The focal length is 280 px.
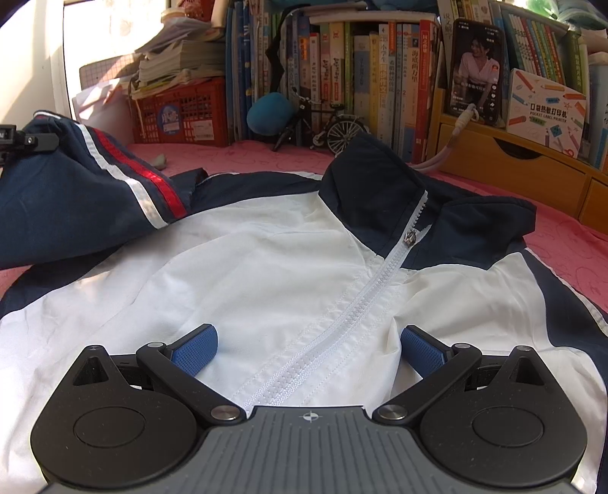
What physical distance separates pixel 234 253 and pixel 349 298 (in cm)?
7.4

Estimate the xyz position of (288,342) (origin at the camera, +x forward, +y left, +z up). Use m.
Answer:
(0.132, 0.011, -0.038)

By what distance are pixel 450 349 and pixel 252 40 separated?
50.5 centimetres

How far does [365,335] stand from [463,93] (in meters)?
0.364

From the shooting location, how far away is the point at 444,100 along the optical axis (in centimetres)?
30.8

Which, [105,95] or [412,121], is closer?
[412,121]

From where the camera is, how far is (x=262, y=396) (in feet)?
0.366

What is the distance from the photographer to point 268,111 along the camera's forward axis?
39.7 centimetres

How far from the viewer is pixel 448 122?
1.035ft

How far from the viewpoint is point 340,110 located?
1.345 ft

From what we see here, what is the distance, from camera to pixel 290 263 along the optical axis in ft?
0.582

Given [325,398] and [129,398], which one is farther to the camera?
[325,398]

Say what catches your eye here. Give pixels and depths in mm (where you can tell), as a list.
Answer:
- pink bed (570,258)
- books (360,75): 377 mm
- single white zipper (379,288): 171 mm

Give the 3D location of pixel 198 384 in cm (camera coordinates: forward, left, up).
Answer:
(6.6, 3.0, -3.2)

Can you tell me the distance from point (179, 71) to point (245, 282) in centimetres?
44.8

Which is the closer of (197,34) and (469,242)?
(469,242)

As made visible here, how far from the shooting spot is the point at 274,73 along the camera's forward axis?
1.251ft

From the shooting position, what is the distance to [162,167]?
0.401 m
